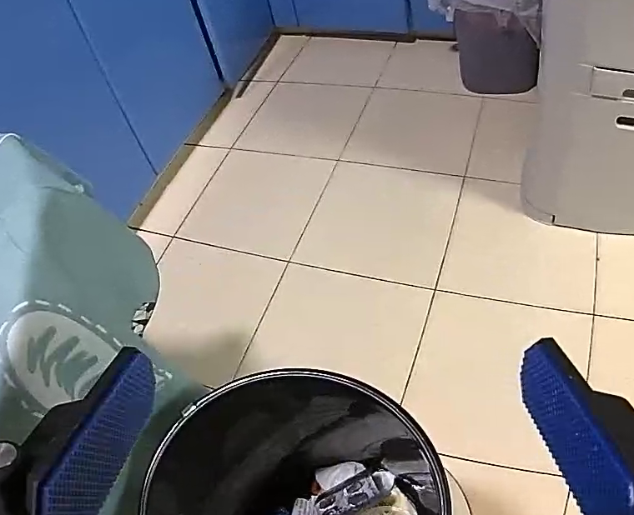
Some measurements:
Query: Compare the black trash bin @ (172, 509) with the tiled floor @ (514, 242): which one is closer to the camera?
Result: That's the black trash bin.
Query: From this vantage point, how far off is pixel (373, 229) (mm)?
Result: Around 1040 mm.
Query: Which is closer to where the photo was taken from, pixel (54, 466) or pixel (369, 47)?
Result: Pixel (54, 466) sits closer.
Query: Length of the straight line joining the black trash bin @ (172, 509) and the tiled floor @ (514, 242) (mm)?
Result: Straight line: 800 mm.
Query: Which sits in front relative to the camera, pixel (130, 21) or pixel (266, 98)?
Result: Pixel (130, 21), I think.
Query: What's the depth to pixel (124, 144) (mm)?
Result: The depth is 1078 mm.
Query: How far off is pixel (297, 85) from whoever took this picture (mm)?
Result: 1412 mm.
